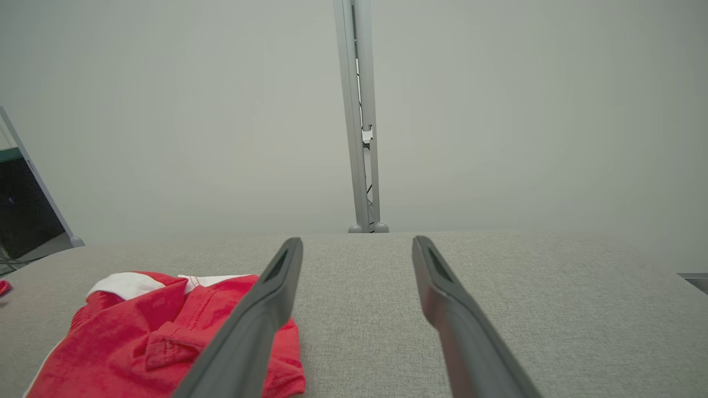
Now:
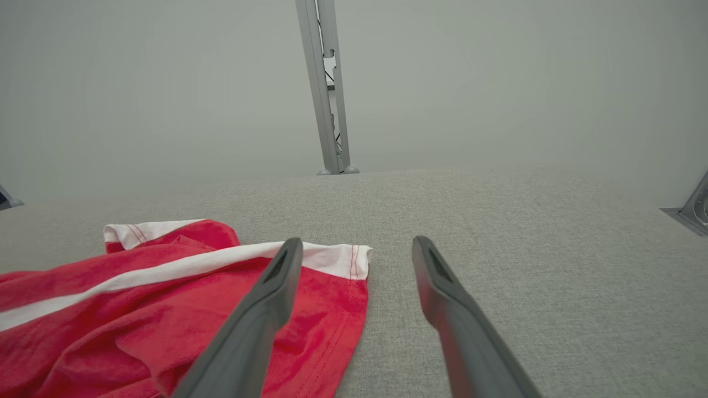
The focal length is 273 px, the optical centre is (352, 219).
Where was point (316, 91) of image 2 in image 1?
[353, 156]
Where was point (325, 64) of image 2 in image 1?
[363, 135]
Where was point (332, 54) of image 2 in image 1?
[369, 128]
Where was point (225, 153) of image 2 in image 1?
[268, 206]
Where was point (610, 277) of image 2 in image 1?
[635, 346]
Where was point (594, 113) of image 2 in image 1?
[616, 179]
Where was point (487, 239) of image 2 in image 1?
[517, 304]
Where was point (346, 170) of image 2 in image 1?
[377, 226]
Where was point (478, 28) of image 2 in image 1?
[500, 107]
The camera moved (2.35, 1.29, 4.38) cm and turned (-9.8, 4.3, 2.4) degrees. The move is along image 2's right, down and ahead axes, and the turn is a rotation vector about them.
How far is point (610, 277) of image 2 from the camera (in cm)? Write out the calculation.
Same point in image 1: (635, 346)
Lens distortion: too large to triangulate
Depth by eye ≈ 20.9 cm
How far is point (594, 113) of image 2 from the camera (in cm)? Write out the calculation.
Same point in image 1: (616, 179)
Lens distortion: too large to triangulate
Depth by eye ≈ 59.7 cm
